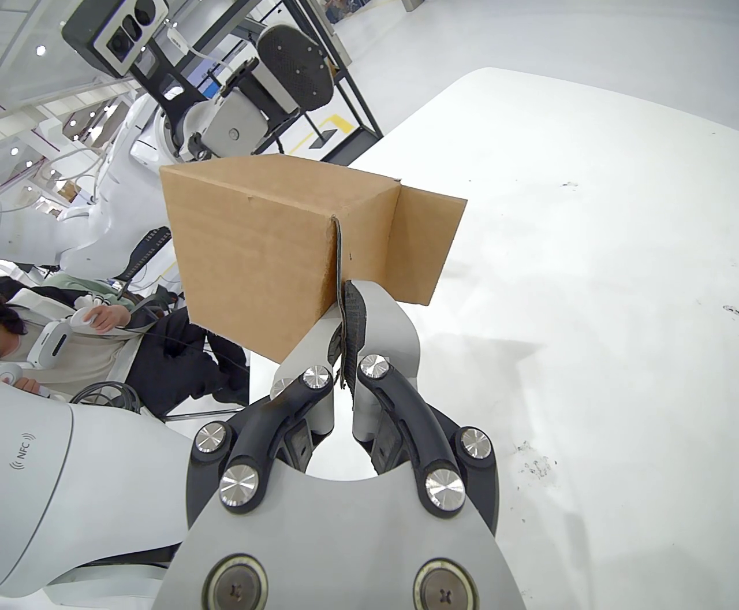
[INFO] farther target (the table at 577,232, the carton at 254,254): The table
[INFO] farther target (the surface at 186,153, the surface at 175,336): The surface at 175,336
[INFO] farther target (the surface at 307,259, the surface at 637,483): The surface at 637,483
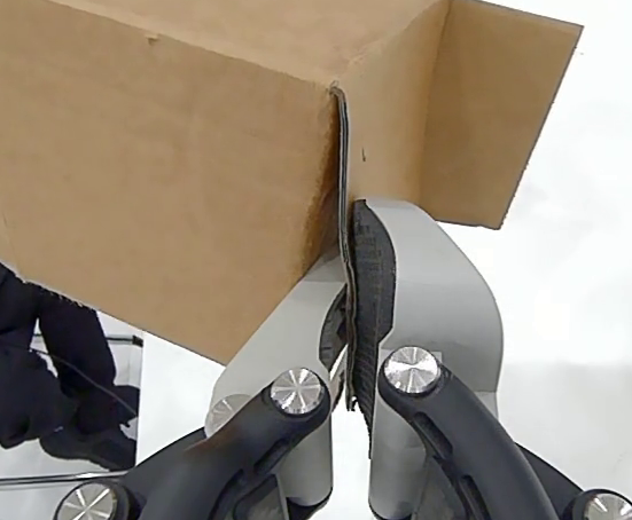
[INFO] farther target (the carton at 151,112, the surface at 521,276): The surface at 521,276
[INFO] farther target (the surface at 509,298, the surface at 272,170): The surface at 509,298
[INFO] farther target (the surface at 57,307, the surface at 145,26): The surface at 57,307
